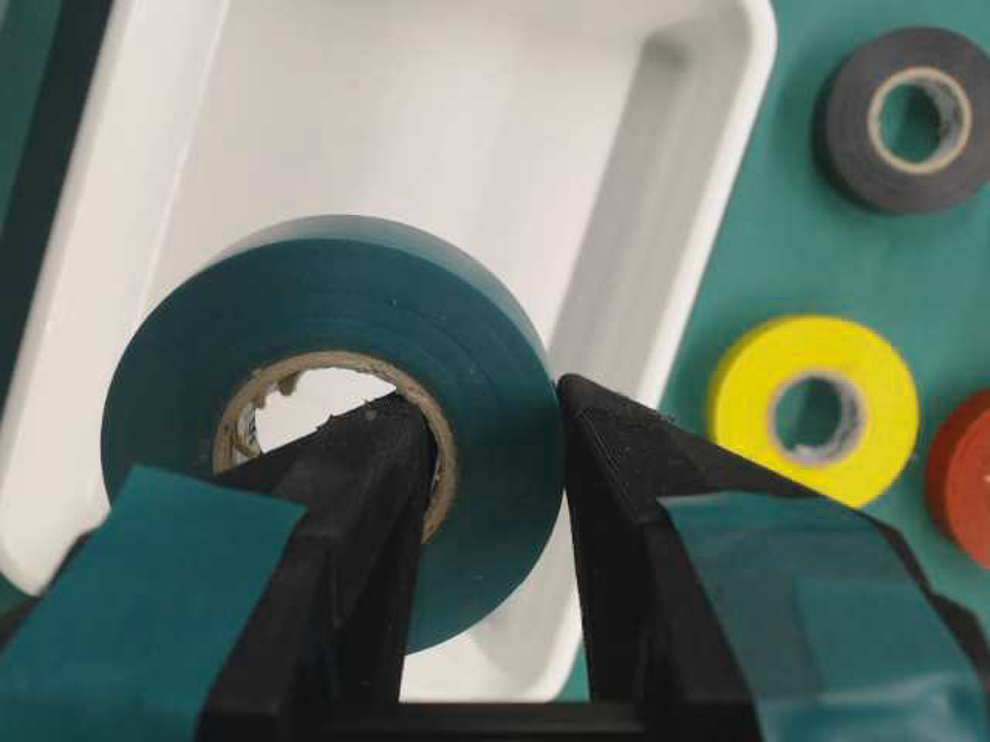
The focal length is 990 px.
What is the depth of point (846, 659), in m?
0.069
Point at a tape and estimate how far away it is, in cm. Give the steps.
Location: (789, 351)
Endpoints: (726, 355), (914, 443)
Span in the image = √((914 - 726)² + (443 - 355)²) = 208 px
Real span ≈ 7.8 cm
Depth = focal length · real span / span in the image = 990 · 7.8 / 208 = 37.1 cm
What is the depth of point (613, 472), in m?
0.117
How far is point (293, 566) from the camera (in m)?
0.083
